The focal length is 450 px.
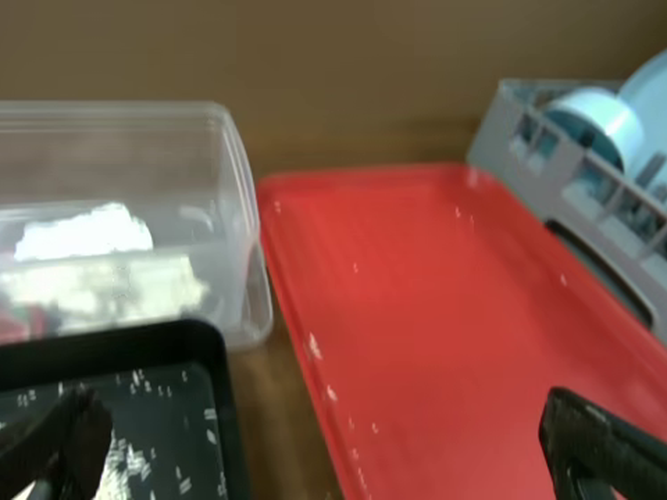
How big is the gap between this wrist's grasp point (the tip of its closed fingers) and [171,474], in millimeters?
211

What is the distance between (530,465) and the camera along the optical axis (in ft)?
0.967

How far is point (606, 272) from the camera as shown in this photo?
16.80 inches

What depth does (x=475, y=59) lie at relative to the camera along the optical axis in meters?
0.606

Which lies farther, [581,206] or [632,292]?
[581,206]

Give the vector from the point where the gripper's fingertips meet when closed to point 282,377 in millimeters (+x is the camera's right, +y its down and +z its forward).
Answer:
(-34, 57, 226)

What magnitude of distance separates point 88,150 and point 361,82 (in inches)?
13.30

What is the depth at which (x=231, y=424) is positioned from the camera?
0.260 metres

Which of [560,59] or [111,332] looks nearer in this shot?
[111,332]

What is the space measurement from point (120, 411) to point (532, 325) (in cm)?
32.7

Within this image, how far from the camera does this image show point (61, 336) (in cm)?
27.5

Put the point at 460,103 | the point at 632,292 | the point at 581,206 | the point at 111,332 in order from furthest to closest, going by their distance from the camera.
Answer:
the point at 460,103, the point at 581,206, the point at 632,292, the point at 111,332

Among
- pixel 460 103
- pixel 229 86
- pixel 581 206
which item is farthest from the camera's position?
pixel 460 103

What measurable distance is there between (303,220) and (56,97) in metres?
0.293

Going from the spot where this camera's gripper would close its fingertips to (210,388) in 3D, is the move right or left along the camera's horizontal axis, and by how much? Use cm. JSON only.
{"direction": "left", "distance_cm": 8.1}

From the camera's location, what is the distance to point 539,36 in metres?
0.618

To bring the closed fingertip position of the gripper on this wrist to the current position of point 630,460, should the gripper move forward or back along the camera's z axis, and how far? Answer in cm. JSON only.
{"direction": "back", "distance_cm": 2.7}

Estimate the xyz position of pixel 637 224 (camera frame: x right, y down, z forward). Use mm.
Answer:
(271, -23, 403)

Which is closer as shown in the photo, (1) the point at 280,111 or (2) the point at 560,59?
(1) the point at 280,111

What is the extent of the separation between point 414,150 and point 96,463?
0.557 meters

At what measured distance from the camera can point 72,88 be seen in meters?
0.466

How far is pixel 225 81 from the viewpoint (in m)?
0.514

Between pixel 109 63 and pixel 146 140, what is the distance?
0.144 meters

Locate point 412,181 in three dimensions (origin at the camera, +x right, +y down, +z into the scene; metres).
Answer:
(0.092, -0.080, 0.530)

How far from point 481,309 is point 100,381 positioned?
303mm

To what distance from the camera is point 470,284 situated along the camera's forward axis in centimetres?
41.6

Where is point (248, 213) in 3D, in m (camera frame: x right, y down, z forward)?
(-0.056, -0.024, 0.293)
